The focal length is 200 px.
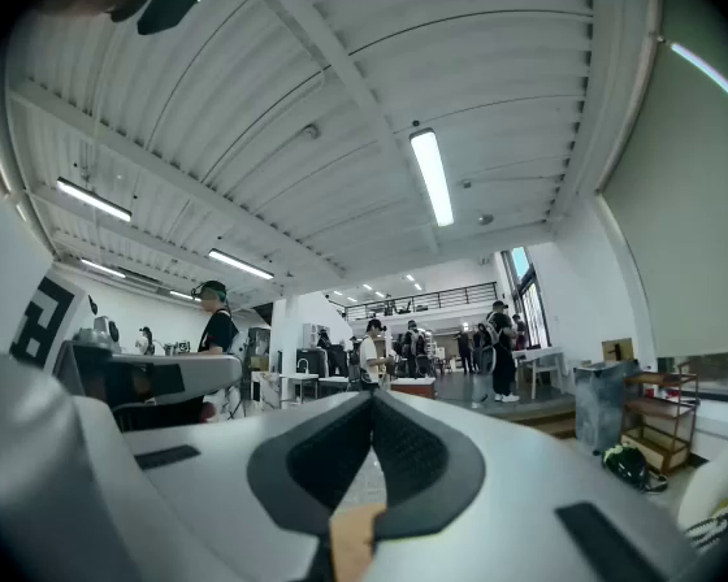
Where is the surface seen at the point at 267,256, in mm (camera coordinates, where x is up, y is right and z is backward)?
(624, -1742, -3348)

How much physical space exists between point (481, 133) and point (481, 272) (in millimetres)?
4244

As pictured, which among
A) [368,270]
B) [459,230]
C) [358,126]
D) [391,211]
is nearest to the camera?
[358,126]

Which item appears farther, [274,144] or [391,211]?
[391,211]

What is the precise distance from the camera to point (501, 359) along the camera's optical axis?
246.6 centimetres

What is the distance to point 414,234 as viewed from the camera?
2.846 meters

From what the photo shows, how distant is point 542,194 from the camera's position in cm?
182.6

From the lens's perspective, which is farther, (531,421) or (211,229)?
(211,229)

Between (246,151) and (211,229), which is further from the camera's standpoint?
(211,229)

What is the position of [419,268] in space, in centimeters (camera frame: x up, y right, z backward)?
(39.3, 94.3, -328.7)

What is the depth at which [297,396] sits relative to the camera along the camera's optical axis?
3822 millimetres

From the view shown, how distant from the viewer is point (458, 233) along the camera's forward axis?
2.783 meters

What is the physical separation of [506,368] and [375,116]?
3413 mm

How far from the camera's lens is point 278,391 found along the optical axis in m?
3.802

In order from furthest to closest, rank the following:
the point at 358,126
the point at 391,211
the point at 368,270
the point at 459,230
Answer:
the point at 368,270 > the point at 459,230 > the point at 391,211 > the point at 358,126

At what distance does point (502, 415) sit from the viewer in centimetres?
196.7

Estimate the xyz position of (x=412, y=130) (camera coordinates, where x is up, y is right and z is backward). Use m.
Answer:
(1.361, 0.397, -1.379)

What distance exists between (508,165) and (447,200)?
2.731ft

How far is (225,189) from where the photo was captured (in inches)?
72.25

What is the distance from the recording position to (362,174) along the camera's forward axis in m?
1.839

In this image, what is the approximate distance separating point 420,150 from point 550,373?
4075mm

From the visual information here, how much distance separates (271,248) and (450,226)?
2853mm

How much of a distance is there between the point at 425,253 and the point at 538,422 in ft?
9.688
